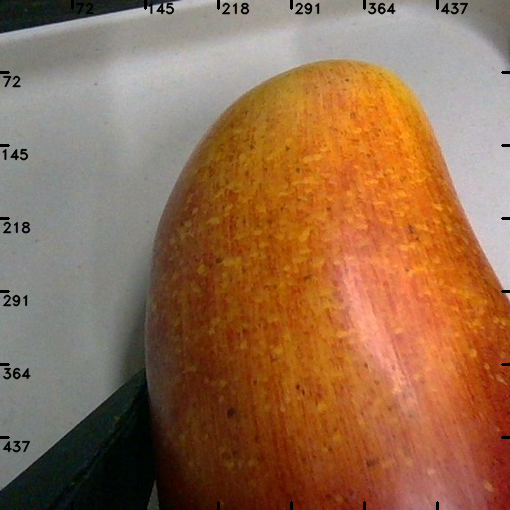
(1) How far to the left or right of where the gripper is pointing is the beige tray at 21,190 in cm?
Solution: left by 8.3
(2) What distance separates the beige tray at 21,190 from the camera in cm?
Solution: 12.6
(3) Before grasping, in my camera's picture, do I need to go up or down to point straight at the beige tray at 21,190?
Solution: up
